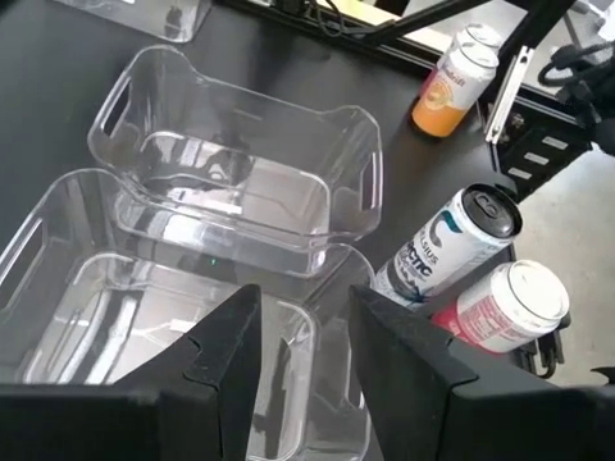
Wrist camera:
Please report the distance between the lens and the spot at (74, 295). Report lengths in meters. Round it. Roughly 0.34 meters
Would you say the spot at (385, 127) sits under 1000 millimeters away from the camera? Yes
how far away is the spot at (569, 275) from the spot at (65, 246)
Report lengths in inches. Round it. Roughly 82 inches
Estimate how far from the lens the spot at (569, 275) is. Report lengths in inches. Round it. Roughly 75 inches
